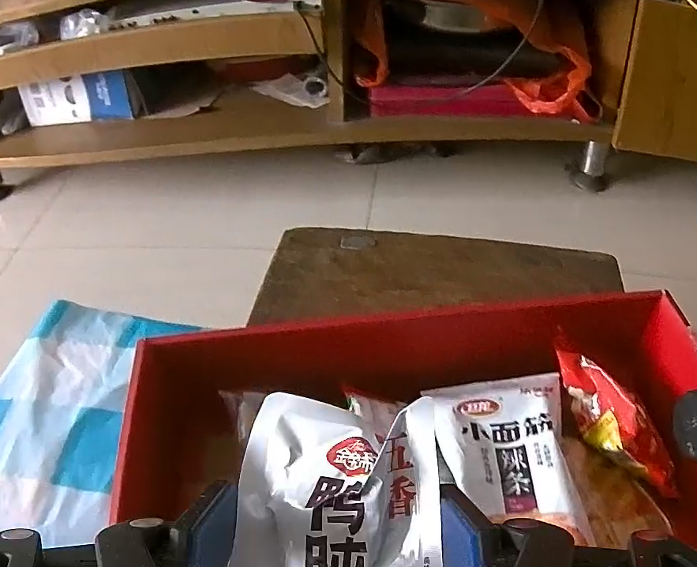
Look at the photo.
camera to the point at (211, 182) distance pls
97.1 cm

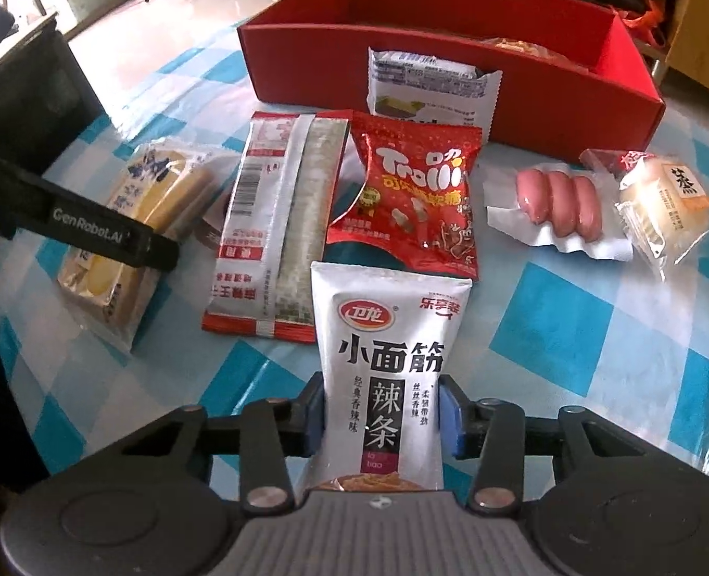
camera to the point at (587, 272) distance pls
18.3 cm

